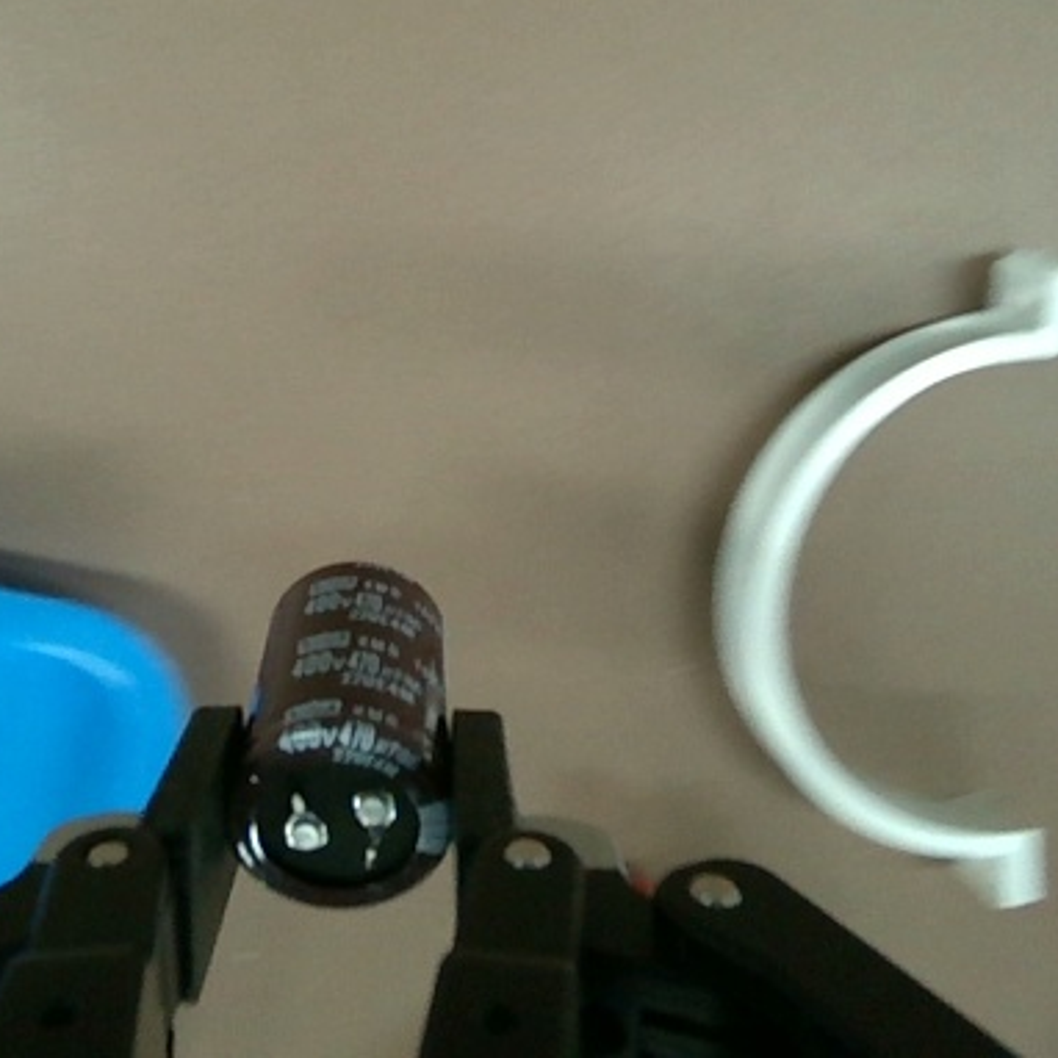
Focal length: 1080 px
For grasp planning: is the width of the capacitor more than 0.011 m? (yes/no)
Yes.
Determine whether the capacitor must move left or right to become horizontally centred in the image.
right
